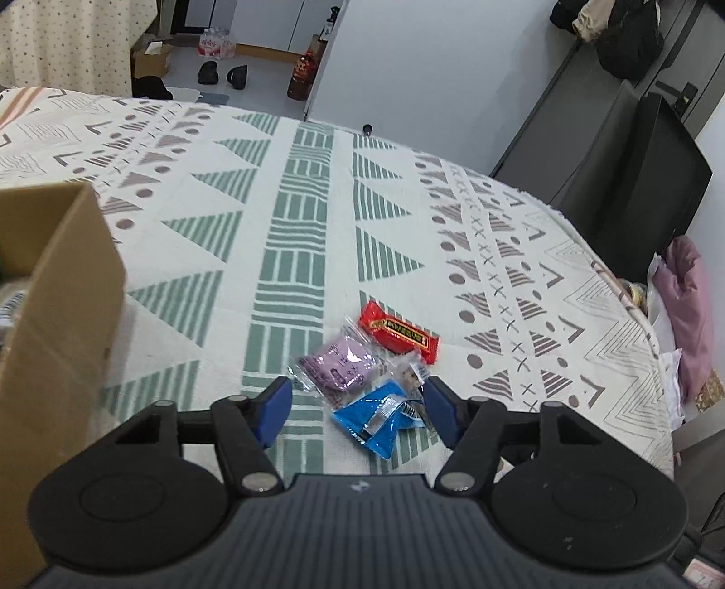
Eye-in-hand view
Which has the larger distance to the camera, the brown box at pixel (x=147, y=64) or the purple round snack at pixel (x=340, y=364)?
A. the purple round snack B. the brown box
B
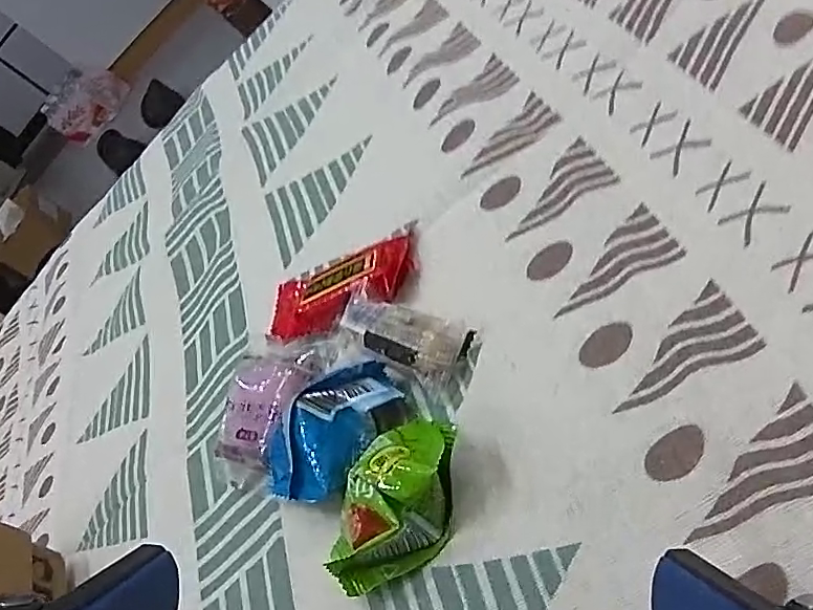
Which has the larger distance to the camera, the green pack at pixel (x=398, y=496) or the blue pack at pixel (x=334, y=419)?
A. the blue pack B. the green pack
A
